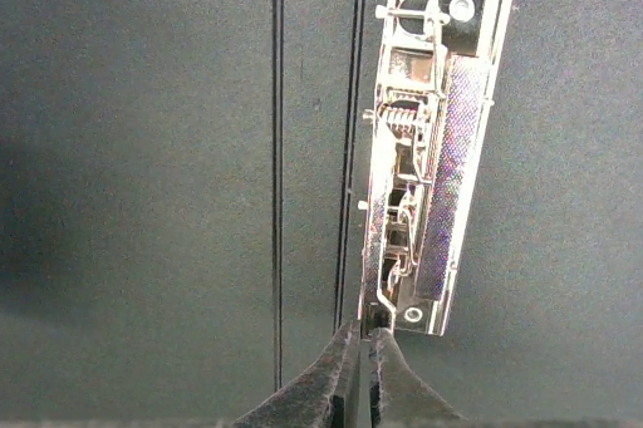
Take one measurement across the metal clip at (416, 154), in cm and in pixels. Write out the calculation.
Actual span ≈ 2.8 cm
Edges: (372, 146), (476, 167)
Apparent span = √((476 − 372)² + (167 − 146)²) = 106 px
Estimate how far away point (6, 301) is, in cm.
16.7
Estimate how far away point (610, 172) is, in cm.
13.3
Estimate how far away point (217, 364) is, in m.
0.17
